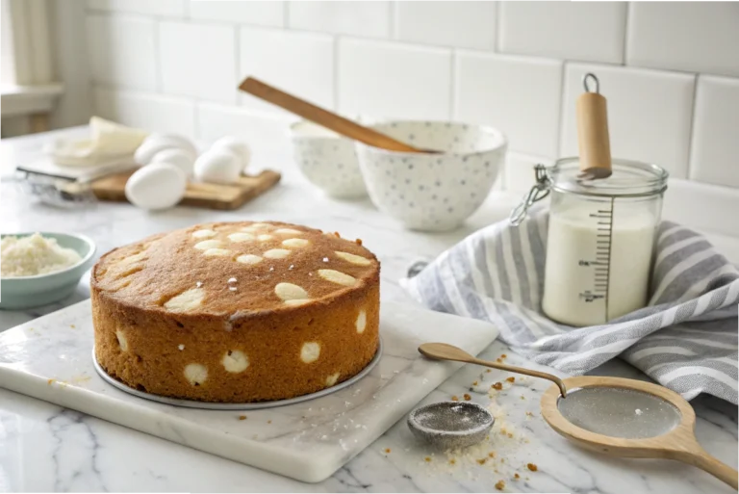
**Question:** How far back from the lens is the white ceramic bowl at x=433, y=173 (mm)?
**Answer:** 1313 mm

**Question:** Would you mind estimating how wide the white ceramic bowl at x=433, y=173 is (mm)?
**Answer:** 136 mm

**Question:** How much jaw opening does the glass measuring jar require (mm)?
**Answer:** 120 mm

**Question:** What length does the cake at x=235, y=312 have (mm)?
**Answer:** 209 mm

